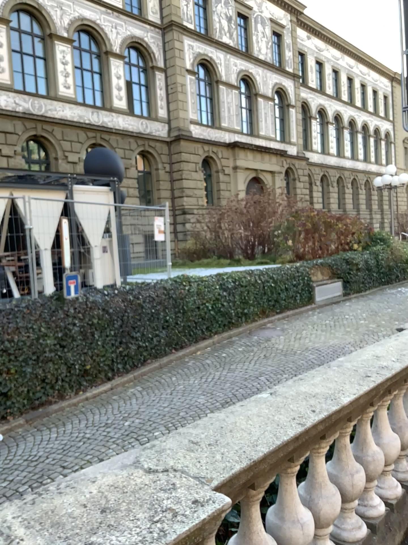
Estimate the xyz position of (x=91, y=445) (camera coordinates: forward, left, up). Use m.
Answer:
(1.43, 0.35, -0.56)

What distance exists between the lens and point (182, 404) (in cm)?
174

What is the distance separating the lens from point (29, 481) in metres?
1.21

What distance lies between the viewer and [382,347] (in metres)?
2.57

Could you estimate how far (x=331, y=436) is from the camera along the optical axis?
6.27ft

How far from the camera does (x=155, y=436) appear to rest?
4.77ft

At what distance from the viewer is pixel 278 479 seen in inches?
70.9

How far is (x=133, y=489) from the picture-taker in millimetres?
1137

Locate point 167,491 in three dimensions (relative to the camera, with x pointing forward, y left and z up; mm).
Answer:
(1134, 88, -561)

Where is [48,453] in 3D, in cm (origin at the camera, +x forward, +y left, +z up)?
(139, 47, -57)

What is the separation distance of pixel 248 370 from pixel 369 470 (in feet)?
3.12

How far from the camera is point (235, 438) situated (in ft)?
4.66

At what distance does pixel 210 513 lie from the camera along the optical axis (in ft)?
3.55

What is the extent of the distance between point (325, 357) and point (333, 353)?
121mm
